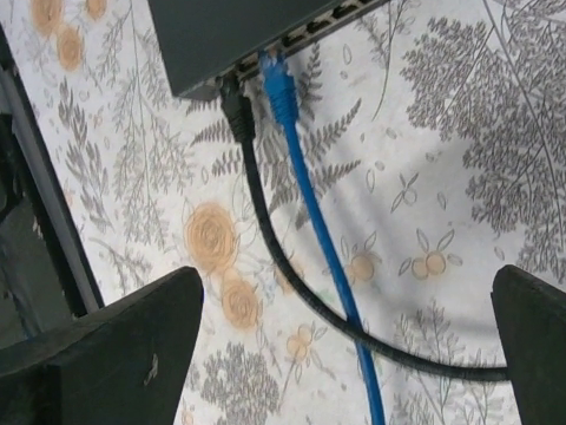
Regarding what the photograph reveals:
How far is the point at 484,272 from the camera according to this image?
205 millimetres

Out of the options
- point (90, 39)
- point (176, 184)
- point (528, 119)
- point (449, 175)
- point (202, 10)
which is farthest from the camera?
point (90, 39)

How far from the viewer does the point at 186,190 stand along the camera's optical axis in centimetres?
30.9

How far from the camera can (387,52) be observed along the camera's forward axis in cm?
22.5

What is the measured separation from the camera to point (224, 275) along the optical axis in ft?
0.970

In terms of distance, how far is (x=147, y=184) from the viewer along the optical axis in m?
0.328

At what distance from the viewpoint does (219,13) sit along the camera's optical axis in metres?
0.249

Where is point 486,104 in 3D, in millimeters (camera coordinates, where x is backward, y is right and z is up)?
(-200, 83, 44)

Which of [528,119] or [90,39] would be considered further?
[90,39]

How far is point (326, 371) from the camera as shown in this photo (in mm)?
258

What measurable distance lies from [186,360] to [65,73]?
0.965 feet

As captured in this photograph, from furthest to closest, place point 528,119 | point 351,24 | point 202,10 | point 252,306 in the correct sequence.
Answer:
point 252,306, point 202,10, point 351,24, point 528,119

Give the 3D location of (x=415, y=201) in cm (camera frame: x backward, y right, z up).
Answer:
(-22.2, 5.9, 0.5)

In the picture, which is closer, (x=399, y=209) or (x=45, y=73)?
(x=399, y=209)

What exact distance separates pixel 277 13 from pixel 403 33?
2.23 inches

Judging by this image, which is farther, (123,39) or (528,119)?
(123,39)

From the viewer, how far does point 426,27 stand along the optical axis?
21.3 centimetres

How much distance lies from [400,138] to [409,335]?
0.090 meters

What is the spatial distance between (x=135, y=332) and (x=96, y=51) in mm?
288

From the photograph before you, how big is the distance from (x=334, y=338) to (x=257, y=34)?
0.491 feet

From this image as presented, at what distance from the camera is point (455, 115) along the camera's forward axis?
8.19 inches

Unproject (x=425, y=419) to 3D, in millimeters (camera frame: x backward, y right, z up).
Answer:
(-227, 65, -95)

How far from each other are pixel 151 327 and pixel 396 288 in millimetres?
140
